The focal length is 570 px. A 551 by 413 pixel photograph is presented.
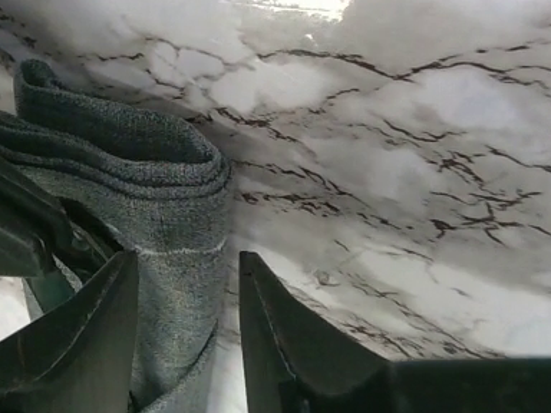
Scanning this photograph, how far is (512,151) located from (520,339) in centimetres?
5.7

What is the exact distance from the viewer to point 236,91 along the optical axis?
0.490 feet

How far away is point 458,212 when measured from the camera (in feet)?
0.472

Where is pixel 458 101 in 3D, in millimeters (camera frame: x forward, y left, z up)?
(127, -40, 23)

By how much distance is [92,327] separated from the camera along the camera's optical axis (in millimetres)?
91

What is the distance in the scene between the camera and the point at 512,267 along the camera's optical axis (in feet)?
0.480

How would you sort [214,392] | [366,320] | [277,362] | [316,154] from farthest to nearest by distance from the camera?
1. [214,392]
2. [366,320]
3. [316,154]
4. [277,362]

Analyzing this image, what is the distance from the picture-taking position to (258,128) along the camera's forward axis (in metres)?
0.154

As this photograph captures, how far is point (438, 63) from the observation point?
0.124m

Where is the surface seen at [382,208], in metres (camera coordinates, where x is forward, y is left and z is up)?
(0.152, -0.028, 0.000)

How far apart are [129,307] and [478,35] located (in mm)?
94

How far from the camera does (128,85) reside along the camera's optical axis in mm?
164

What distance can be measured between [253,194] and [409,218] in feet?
0.148

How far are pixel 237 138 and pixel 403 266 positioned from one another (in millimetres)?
58

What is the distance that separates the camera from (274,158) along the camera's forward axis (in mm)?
157

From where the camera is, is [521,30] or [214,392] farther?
[214,392]

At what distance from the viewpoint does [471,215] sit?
143mm

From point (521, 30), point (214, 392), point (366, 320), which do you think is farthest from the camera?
point (214, 392)

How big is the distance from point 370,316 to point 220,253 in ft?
0.164

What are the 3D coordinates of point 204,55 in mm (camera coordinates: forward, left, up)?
(147, 19, 40)

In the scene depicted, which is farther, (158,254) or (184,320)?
(184,320)

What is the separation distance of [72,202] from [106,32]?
0.051 m

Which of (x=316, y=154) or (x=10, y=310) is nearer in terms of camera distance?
(x=316, y=154)
